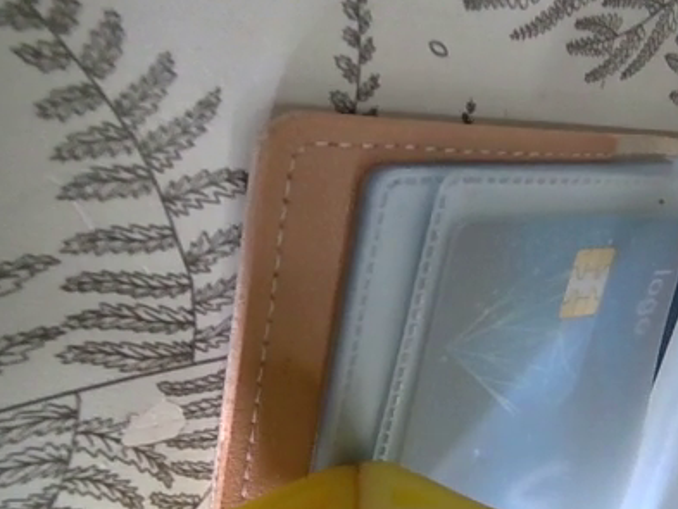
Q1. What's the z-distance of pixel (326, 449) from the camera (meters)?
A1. Close to 0.090 meters.

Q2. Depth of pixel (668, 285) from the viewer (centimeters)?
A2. Somewhere near 12.9 centimeters.

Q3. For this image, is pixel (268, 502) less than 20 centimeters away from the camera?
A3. yes

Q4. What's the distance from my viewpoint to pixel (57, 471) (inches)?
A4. About 2.9 inches.

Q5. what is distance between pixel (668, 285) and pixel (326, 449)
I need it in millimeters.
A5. Around 79 millimeters.

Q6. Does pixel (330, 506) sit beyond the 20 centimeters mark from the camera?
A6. no

